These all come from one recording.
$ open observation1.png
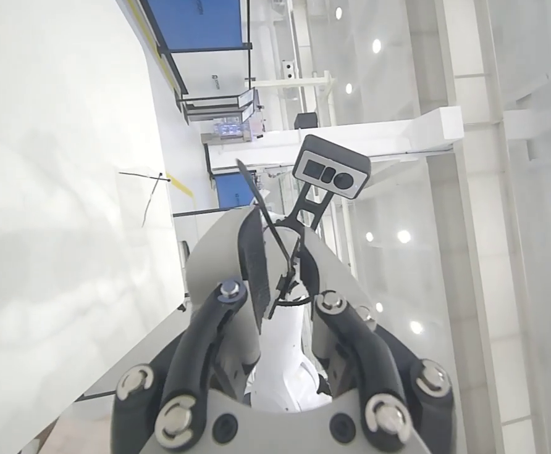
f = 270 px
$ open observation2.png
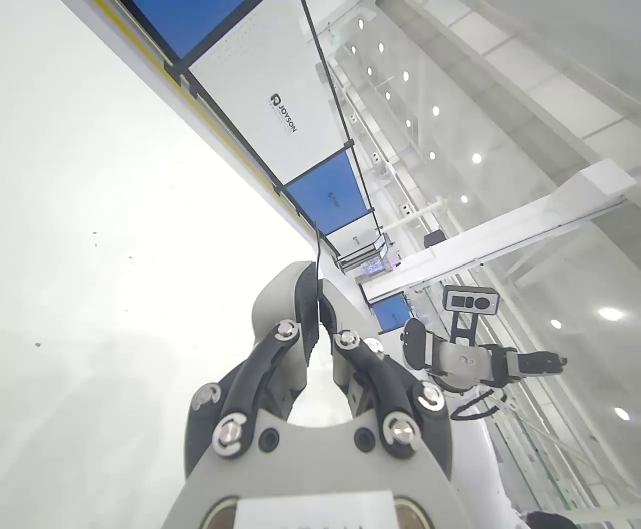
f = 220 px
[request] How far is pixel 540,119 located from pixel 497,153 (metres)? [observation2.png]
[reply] approximately 0.59 m
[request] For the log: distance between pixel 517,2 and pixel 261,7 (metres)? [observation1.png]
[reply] approximately 3.20 m
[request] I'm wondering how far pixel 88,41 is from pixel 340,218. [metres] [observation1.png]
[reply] approximately 4.88 m
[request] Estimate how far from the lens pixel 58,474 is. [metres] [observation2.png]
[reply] approximately 0.11 m
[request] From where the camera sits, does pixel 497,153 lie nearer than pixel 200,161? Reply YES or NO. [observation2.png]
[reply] NO
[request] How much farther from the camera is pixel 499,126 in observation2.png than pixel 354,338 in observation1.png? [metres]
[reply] 2.77 m
